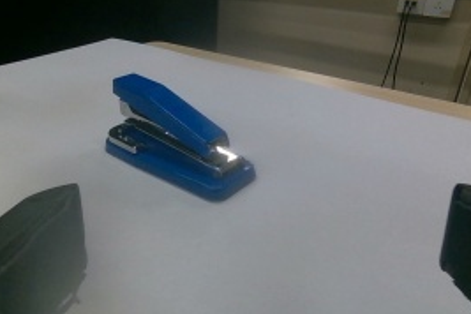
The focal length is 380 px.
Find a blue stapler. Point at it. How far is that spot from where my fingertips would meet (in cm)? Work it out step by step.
Where the fingertips would meet: pixel (257, 194), depth ≈ 11.2 cm
Blue stapler: pixel (168, 142), depth ≈ 29.4 cm
Ahead = object depth - fingertip depth = 29.4 - 11.2 = 18.2 cm
Right of the fingertips ≈ -5.4 cm
Down from the fingertips ≈ -3.0 cm
Total distance = √(ahead² + right² + down²) = √(18.2² + (-5.4)² + (-3.0)²) = 19.2 cm
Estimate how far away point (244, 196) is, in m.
0.271
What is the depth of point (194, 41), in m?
1.381
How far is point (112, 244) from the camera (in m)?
0.232
